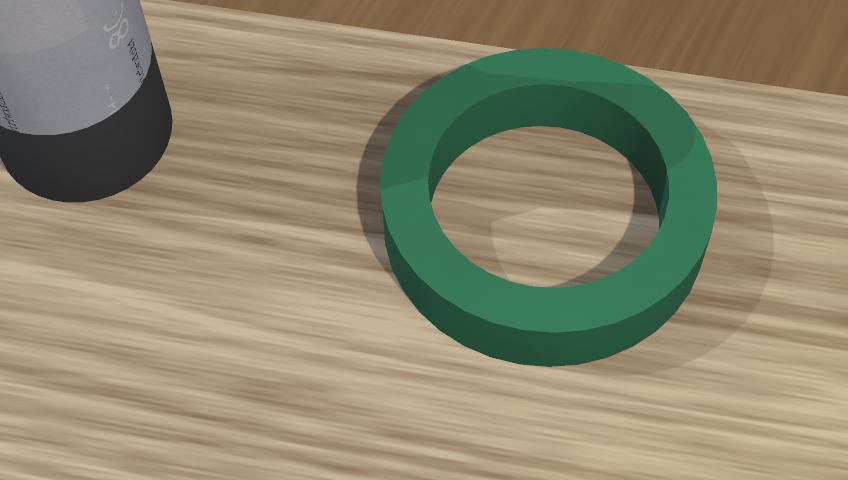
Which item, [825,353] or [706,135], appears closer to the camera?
[825,353]

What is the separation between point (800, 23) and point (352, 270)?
0.465m

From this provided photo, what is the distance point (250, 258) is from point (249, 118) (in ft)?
0.183

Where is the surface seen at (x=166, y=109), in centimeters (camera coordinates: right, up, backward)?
(-8.7, 4.4, -47.8)

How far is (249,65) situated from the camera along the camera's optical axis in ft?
1.641

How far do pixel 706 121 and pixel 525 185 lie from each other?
0.223 ft

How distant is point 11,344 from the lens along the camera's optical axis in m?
0.446

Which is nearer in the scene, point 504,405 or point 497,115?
point 504,405

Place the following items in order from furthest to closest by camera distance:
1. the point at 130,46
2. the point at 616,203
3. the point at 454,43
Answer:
the point at 454,43 → the point at 616,203 → the point at 130,46

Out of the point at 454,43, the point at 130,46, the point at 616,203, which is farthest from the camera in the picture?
the point at 454,43

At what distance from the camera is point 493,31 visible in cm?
82.9

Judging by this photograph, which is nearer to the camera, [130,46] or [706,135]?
[130,46]

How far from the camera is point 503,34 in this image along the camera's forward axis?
82.8cm

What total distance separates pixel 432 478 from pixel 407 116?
0.386 ft

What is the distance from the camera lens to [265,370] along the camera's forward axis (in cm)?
44.0

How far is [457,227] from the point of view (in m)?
0.465

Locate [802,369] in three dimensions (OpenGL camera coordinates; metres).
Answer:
(0.117, -0.040, -0.438)

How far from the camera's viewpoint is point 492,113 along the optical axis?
472mm

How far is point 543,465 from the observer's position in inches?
16.65

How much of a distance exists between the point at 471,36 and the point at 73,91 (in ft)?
1.420

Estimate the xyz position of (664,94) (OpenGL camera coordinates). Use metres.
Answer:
(0.079, 0.048, -0.461)

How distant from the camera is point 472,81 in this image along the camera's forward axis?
1.527ft

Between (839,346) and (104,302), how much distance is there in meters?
0.233
